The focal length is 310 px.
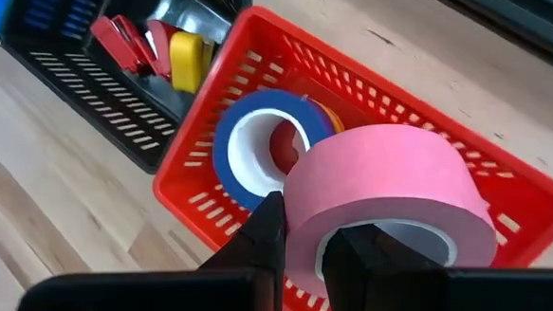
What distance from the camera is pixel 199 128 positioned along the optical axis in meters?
0.164

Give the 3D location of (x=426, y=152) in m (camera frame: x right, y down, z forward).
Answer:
(0.040, -0.001, 0.083)

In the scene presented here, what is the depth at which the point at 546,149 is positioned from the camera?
0.153 m

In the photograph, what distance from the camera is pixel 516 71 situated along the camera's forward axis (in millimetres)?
154

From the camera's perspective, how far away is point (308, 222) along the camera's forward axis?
80 mm

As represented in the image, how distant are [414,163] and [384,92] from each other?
0.185 ft

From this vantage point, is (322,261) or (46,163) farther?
(46,163)

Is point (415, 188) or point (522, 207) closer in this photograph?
point (415, 188)

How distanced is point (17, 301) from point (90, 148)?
200mm

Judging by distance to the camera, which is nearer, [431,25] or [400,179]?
[400,179]

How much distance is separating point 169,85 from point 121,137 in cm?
5.9

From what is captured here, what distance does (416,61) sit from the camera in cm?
17.0

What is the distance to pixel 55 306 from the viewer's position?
0.036 metres

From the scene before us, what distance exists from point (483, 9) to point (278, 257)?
0.519 feet

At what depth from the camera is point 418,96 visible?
0.171 meters

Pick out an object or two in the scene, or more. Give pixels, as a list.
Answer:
- pink ring-shaped tape roll (387, 193)
- blue ring-shaped tape roll (264, 141)
- red mesh basket (363, 94)

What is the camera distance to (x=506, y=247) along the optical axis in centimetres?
12.1

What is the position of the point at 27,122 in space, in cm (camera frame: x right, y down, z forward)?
(-24.3, -3.2, 29.1)
